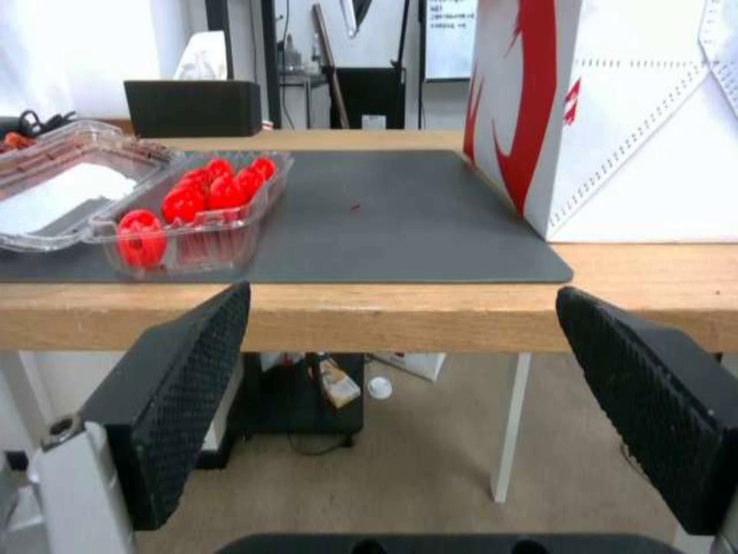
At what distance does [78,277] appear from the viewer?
23.5cm

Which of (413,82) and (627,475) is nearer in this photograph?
(627,475)

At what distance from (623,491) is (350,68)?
2.316 meters

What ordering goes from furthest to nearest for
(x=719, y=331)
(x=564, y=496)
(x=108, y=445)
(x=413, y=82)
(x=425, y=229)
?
(x=413, y=82)
(x=564, y=496)
(x=425, y=229)
(x=719, y=331)
(x=108, y=445)

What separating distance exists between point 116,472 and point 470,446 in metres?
1.264

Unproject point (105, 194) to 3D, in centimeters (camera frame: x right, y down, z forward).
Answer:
(-21.3, -5.0, 29.6)

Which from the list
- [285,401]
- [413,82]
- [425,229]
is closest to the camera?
[425,229]

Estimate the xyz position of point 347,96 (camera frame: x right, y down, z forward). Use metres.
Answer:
(-0.171, -0.966, 2.641)

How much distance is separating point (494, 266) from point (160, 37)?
0.850 m

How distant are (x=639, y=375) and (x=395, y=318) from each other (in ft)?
0.415

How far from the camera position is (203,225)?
0.215 m

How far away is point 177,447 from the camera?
0.259ft

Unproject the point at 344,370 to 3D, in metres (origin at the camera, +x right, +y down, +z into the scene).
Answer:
(-0.097, 0.255, 1.368)

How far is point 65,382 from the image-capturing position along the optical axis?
1018 mm

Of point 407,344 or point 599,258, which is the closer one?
point 407,344

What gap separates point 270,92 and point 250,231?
1.290m

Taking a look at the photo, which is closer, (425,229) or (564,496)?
(425,229)

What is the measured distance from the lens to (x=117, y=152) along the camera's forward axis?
14.37 inches

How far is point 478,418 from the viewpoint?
51.56 inches

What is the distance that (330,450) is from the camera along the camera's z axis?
3.893ft

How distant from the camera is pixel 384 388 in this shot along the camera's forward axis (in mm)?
1408

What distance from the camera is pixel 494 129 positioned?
37.7 cm

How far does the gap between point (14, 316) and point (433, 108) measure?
8.976 feet
